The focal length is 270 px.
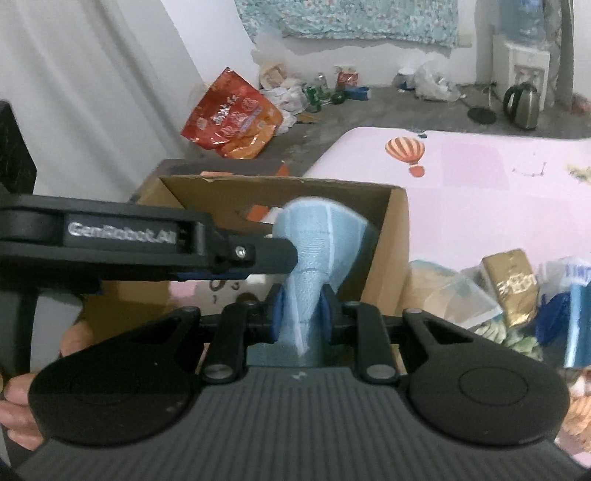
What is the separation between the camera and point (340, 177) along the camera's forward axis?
41.0cm

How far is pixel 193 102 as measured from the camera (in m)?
1.252

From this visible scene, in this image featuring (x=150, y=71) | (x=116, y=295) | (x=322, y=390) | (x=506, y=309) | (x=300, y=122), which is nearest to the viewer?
(x=322, y=390)

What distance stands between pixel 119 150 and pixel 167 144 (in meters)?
0.321

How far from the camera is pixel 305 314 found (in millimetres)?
114

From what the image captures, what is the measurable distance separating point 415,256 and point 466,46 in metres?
1.566

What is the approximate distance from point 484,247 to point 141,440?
1.089 ft

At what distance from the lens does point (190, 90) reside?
1192 mm

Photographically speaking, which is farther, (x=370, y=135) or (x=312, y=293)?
(x=370, y=135)

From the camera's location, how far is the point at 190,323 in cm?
7.8

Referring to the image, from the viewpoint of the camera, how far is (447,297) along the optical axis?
0.210 m

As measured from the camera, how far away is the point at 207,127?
4.095 ft

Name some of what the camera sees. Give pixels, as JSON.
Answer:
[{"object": "blue knitted cloth", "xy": [314, 266]}]

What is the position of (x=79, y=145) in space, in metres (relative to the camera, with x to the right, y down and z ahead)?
(-0.945, -0.355, 0.869)

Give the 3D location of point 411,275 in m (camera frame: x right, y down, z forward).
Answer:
(0.109, 0.046, 0.253)

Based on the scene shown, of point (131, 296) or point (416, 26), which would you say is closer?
point (131, 296)

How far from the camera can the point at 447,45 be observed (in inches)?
44.43

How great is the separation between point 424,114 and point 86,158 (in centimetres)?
161.5
